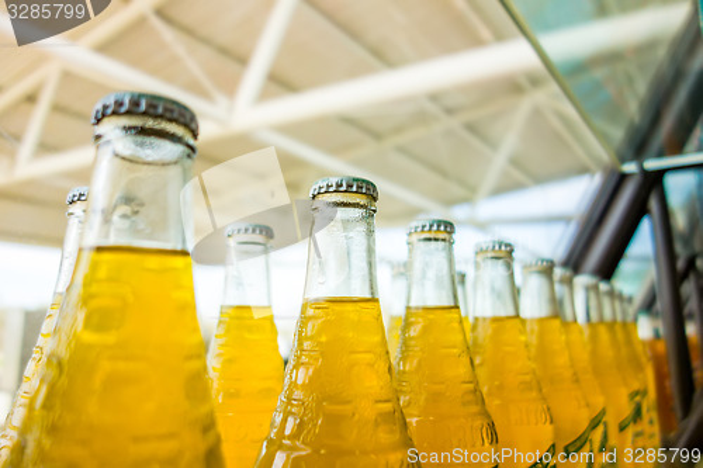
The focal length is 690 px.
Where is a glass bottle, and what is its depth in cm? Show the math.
Position in the image: (582, 363)
Edge pixels: (558, 267), (603, 463)
Apparent size = sqrt((603 - 558)**2 + (463 - 267)**2) = 201 px
True size ~ 14.5 cm
Depth = focal length * true size / apparent size = 690 * 14.5 / 201 = 49.8 cm
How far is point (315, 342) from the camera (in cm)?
27.6
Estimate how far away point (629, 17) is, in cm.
62.2
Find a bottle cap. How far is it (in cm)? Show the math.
Position in the image: (145, 108)
Edge pixels: (97, 103), (196, 117)
Apparent size = sqrt((196 - 97)**2 + (117 - 103)**2) = 100 px
True size ~ 3.1 cm
Depth = focal length * true size / apparent size = 690 * 3.1 / 100 = 21.4 cm
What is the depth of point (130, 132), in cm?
22.2
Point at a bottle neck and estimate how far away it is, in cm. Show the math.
Position in the image: (139, 184)
Edge pixels: (131, 245), (148, 120)
Apparent size = sqrt((148 - 131)**2 + (245 - 120)**2) = 126 px
True size ~ 4.1 cm
Depth = focal length * true size / apparent size = 690 * 4.1 / 126 = 22.5 cm
